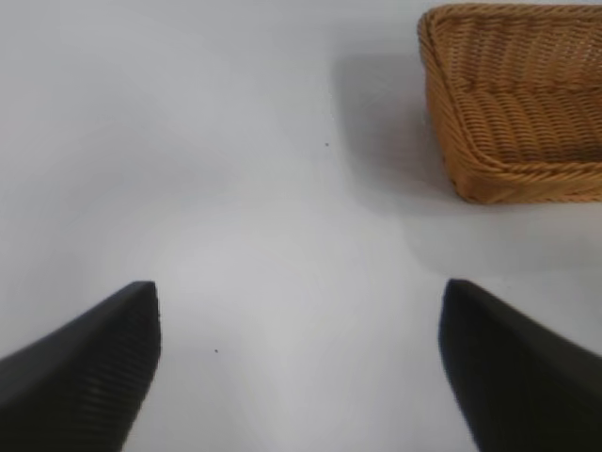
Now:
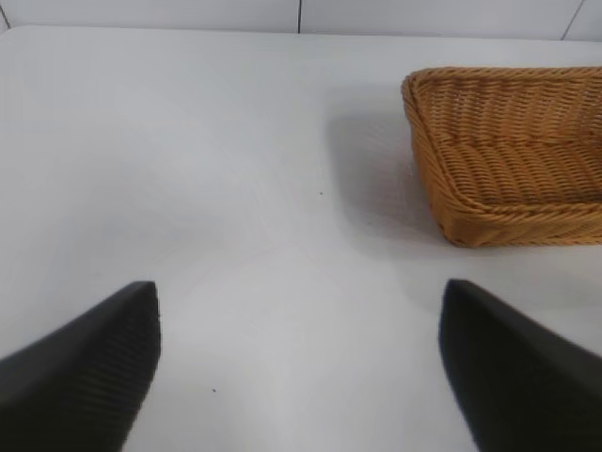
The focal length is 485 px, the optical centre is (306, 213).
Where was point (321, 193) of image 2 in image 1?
[326, 143]
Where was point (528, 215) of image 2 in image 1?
[549, 174]
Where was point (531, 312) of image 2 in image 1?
[543, 272]
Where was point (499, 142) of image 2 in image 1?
[518, 89]
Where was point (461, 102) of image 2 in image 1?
[481, 43]
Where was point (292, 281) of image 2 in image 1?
[295, 238]
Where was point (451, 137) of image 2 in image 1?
[468, 82]
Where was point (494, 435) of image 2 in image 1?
on the gripper
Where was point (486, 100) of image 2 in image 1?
[509, 41]
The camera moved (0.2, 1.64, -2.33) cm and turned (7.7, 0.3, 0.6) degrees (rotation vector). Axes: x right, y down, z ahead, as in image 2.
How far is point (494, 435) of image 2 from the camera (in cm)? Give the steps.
In image 1: it moves with the camera, so can't triangulate
Depth by eye ≈ 9.7 cm
